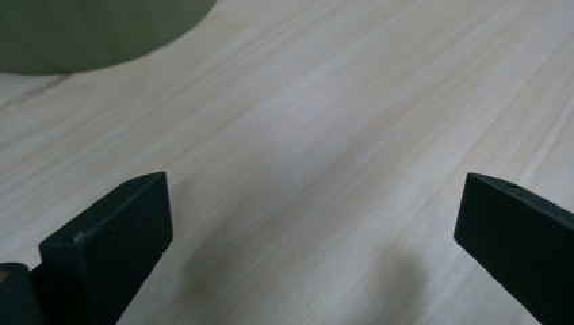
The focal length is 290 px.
Depth to point (253, 44), please.
=> 15.8 centimeters
Say how far point (99, 98) is from point (492, 202).
=> 15.8 centimeters
Could you estimate how far point (222, 232) is from the camera?
=> 10.8 centimeters
Please report how much more distance separates the camera from point (99, 98) than from point (521, 236).
=> 6.9 centimeters
